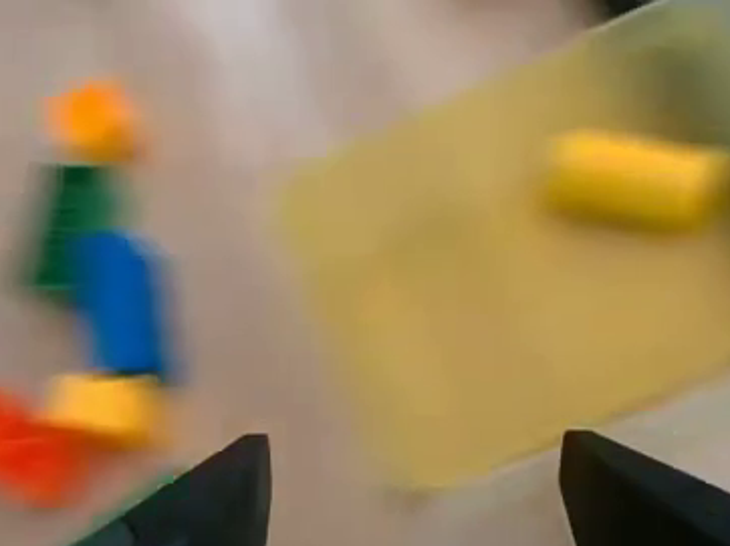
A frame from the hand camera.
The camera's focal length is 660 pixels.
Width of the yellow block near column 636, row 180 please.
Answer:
1.3 inches.
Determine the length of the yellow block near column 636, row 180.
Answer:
2.8 inches.
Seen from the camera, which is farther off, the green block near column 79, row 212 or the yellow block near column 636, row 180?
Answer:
The green block.
